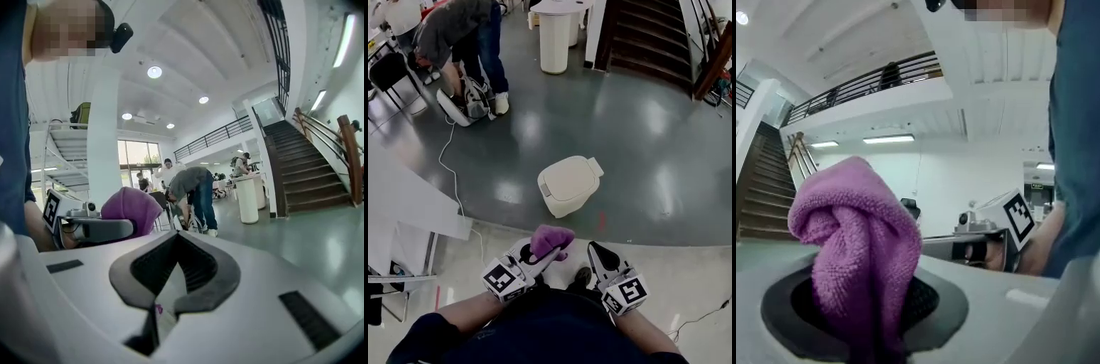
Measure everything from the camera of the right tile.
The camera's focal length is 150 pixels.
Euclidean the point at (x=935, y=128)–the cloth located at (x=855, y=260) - 10.7 ft
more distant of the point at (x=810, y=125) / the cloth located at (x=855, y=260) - the point at (x=810, y=125)
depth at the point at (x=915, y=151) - 11.0 ft
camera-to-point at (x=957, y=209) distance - 9.1 ft
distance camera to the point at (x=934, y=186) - 9.9 ft
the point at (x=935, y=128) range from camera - 10.2 ft
